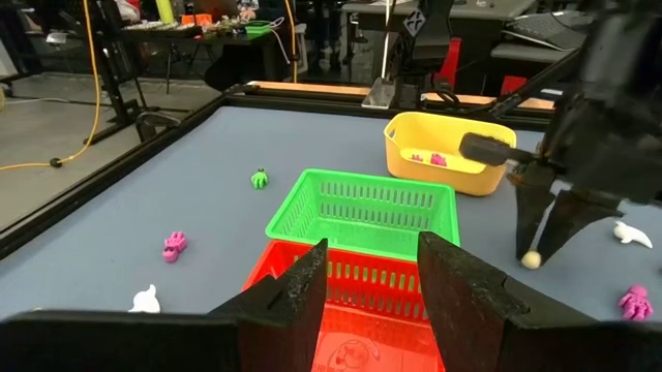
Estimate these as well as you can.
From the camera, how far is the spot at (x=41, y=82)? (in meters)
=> about 3.571 meters
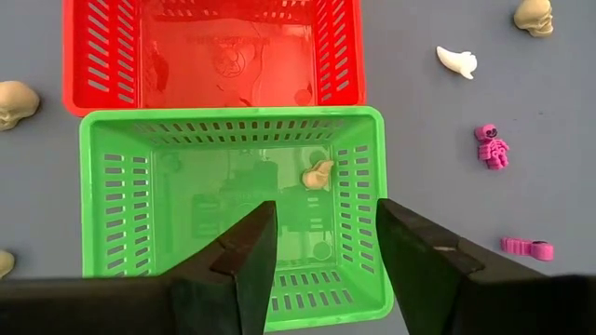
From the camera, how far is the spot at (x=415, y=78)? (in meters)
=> about 0.233 meters
